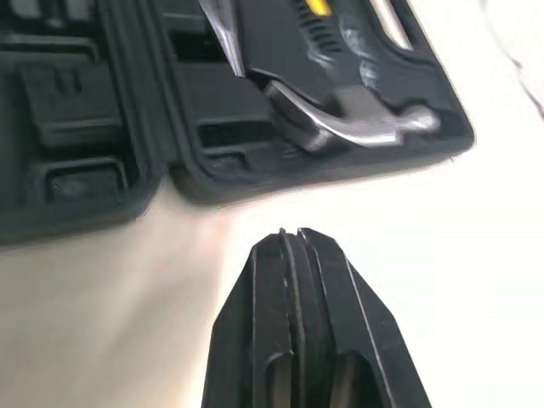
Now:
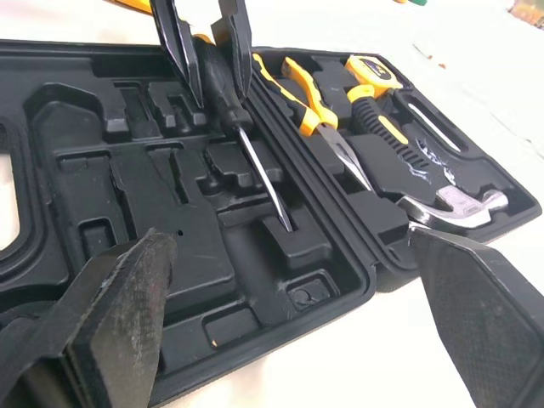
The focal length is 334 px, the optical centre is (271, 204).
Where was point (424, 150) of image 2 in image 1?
[346, 31]
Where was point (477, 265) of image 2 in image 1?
on the gripper
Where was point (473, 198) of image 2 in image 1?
[387, 109]
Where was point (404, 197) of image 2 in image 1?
[273, 83]
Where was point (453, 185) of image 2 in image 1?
[364, 86]
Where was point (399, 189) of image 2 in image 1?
[277, 73]
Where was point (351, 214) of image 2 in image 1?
[172, 88]
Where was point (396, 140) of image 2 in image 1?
[309, 8]
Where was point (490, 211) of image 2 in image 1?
[403, 130]
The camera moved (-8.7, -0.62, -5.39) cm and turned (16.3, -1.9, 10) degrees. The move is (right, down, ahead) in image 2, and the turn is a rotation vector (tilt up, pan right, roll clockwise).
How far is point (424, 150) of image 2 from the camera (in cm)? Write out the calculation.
Match in image 1: (346, 31)
Lens distortion: small
Corrected for the turn = (346, 31) rotated by (-16.3, 1.9, -10) degrees = (329, 128)
Parallax in x = 329 - 424 = -95 px
Pixels from centre = 329 - 271 = 58 px
Depth = (focal length * move right - pixels from centre * move ahead) / parallax = (334 * (-8.7) - 58 * (-5.39)) / (-95) = (-2905.8 - (-312.62)) / (-95) = -2593.18 / (-95) = 27.3 cm
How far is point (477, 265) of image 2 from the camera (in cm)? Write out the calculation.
Match in image 1: it moves with the camera, so can't triangulate
Depth ≈ 7.0 cm
